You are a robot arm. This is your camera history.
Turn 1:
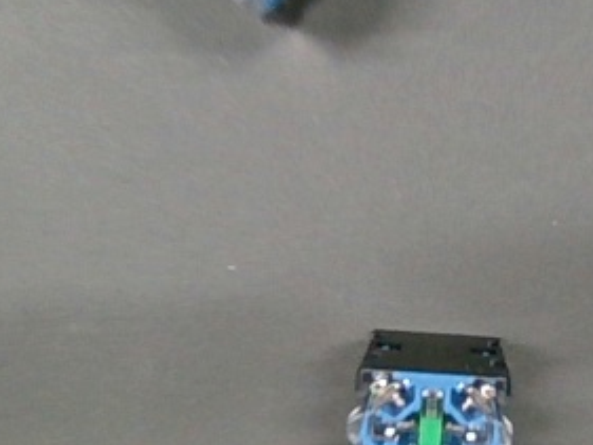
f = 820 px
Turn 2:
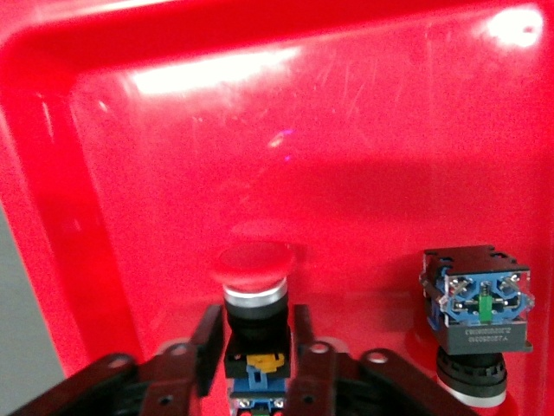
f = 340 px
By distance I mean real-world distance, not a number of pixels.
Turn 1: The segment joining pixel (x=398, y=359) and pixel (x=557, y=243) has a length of 5 centimetres.
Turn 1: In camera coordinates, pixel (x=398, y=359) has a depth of 18 centimetres.
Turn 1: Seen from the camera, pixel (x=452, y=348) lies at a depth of 19 centimetres.
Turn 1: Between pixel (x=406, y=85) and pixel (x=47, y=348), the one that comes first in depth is pixel (x=406, y=85).
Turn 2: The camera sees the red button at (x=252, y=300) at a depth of 14 centimetres.
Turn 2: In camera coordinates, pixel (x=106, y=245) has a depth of 17 centimetres.
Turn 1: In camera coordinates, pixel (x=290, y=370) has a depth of 21 centimetres.
